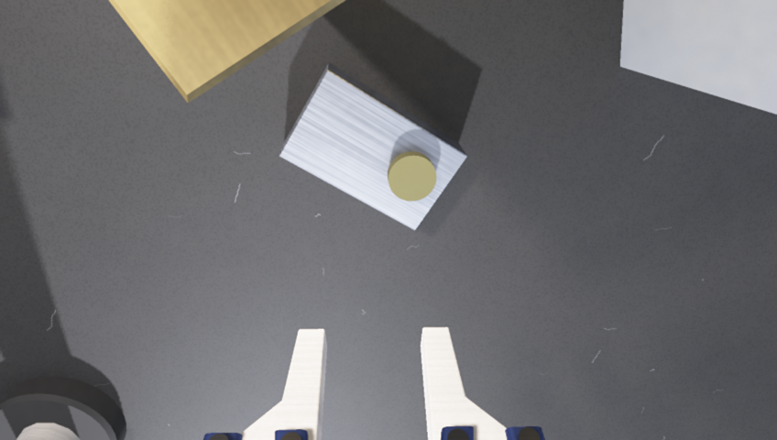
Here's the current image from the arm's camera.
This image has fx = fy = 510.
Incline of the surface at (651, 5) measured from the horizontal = 90 degrees
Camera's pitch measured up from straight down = 25 degrees
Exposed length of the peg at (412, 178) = 0.3 in
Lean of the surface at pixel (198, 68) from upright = 90 degrees
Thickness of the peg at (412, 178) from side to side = 1.1 in
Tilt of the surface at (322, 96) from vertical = 90 degrees
